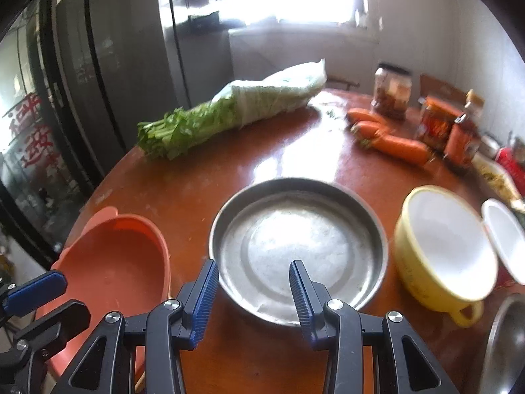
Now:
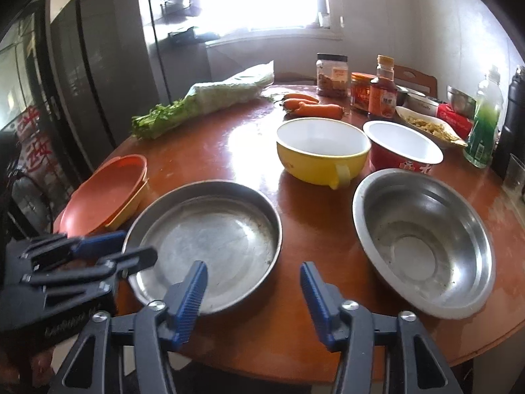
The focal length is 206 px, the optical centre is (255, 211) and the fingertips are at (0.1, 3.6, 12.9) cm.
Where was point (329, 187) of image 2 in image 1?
[449, 315]
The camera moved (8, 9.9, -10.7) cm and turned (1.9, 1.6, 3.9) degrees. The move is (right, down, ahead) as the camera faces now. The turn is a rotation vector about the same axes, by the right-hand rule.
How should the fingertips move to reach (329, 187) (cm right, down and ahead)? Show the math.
In image 1: (449, 315)
Lens distortion: too large to triangulate
Estimated depth ≈ 21.7 cm
Right of the camera ≈ 8.2 cm
Down from the camera ≈ -2.7 cm
From the fingertips = (right, down, depth) − fingertips = (8.2, -2.7, 21.7) − (0.1, 3.6, 12.9) = (8.1, -6.3, 8.8) cm
Is that point where the fingertips would close? no
